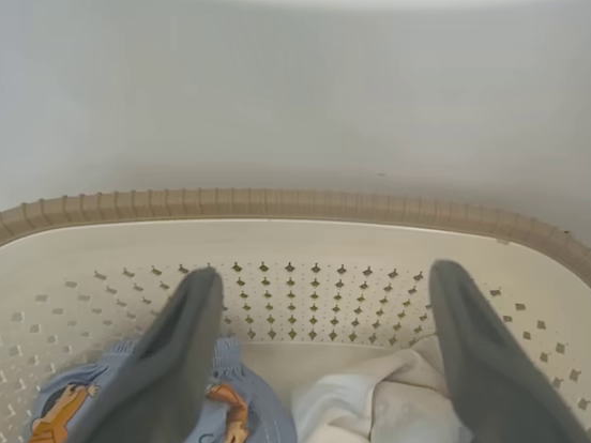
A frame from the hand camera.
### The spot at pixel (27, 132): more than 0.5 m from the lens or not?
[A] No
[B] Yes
[A] No

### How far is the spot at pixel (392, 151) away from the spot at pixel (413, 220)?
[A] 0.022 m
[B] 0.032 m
[B] 0.032 m

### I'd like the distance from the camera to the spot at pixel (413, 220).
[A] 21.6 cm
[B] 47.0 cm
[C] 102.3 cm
[A] 21.6 cm

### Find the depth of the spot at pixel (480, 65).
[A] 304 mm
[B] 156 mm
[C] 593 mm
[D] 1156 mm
[B] 156 mm

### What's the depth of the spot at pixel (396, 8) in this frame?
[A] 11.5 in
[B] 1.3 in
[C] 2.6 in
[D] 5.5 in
[D] 5.5 in

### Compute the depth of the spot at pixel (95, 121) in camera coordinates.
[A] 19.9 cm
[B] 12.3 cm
[A] 19.9 cm

